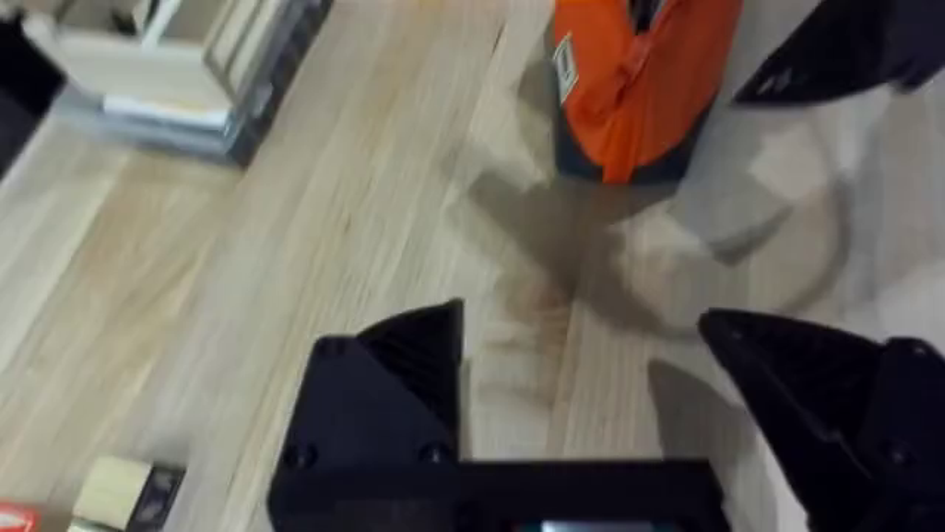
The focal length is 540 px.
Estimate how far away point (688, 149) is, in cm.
30.9
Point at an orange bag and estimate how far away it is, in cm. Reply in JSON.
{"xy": [638, 76], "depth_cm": 25.9}
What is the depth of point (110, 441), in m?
0.298
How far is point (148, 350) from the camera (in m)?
0.317
